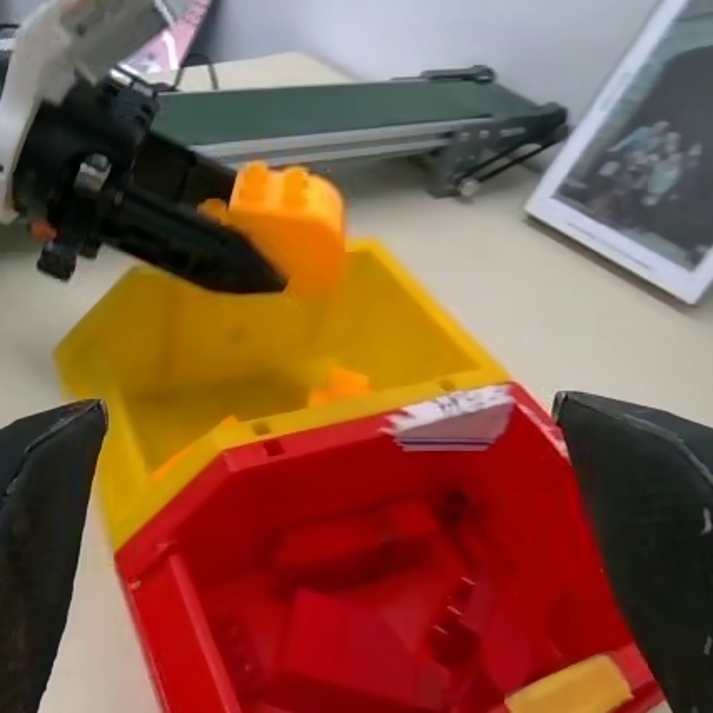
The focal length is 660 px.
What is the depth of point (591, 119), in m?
0.557
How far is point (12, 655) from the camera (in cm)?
6.8
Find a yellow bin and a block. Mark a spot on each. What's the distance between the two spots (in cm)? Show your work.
Yellow bin: pixel (201, 374), depth ≈ 34.4 cm
Block: pixel (346, 672), depth ≈ 22.4 cm
Gap across the image ≈ 11.6 cm
Depth gap = 34.4 − 22.4 = 12.0 cm
Distance = √(gap across the image² + depth gap²) = √(11.6² + 12.0²) = 16.7 cm
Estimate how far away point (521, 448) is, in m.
0.261
